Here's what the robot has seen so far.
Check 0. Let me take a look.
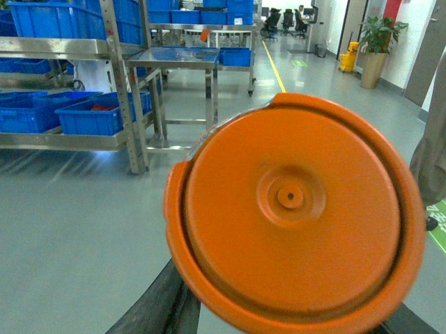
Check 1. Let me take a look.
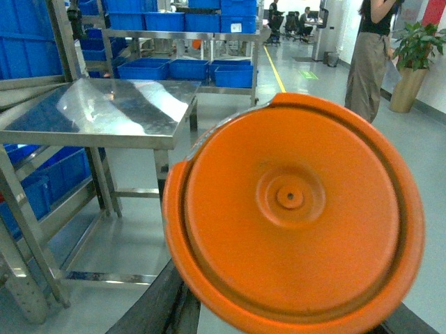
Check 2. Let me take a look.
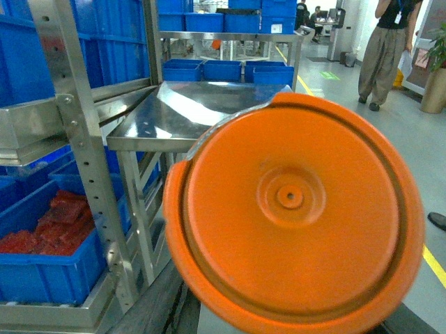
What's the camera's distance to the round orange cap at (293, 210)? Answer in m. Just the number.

0.067

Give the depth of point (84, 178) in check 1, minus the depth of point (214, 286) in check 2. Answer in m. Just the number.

1.453

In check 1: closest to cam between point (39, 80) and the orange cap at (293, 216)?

orange cap at (293, 216)

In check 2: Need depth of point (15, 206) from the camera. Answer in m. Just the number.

0.930

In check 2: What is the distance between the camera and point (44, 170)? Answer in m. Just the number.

1.249

